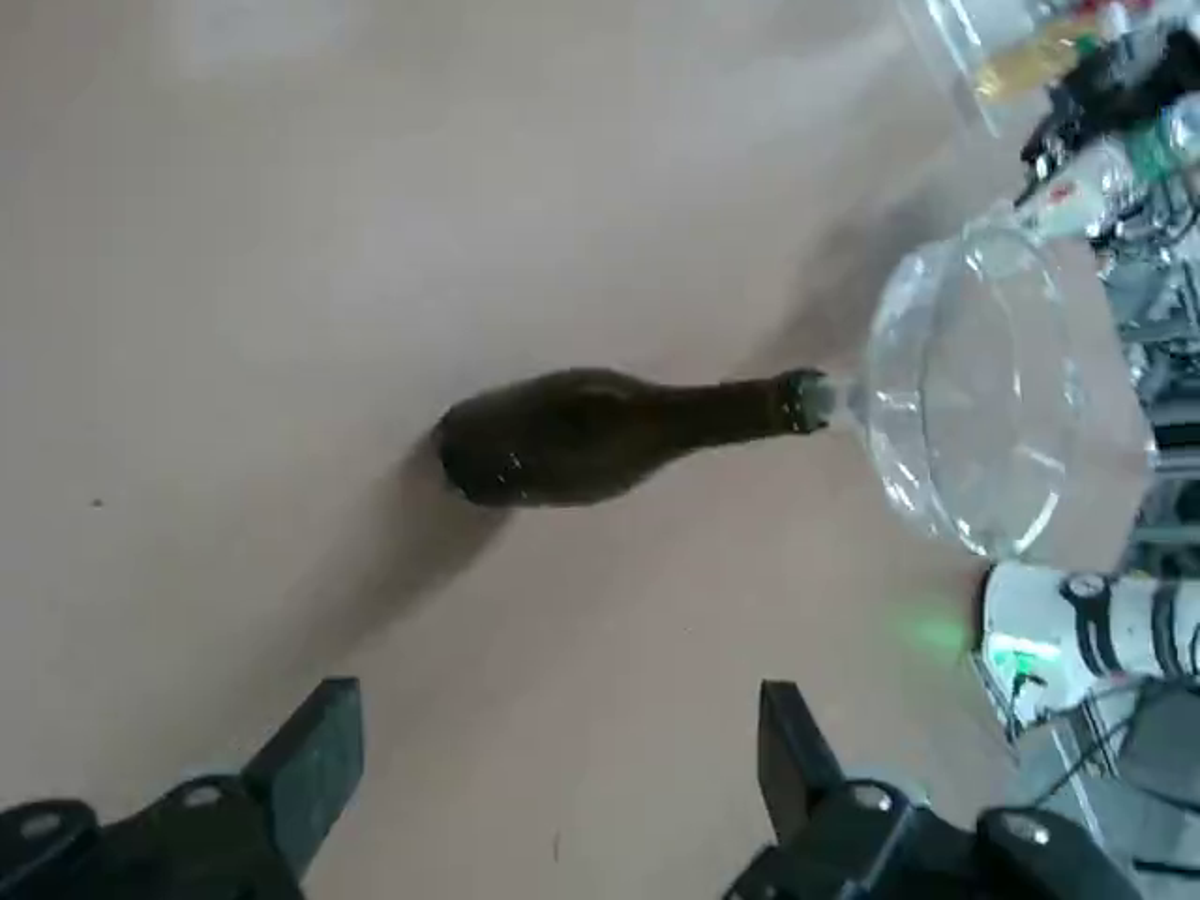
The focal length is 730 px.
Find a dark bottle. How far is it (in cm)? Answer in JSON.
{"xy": [565, 439], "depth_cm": 41.0}
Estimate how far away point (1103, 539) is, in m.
1.220
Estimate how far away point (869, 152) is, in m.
0.879
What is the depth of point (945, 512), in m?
0.243
